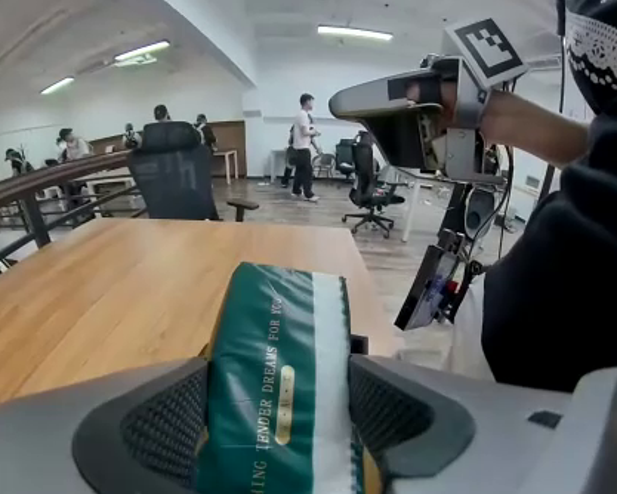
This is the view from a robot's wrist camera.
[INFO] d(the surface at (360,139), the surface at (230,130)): 3.83 metres.
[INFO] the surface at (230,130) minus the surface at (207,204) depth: 3.45 metres.
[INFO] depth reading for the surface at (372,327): 0.35 metres.
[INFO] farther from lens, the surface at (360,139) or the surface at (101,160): The surface at (360,139).
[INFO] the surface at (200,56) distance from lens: 3.70 metres.
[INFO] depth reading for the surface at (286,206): 3.51 metres.
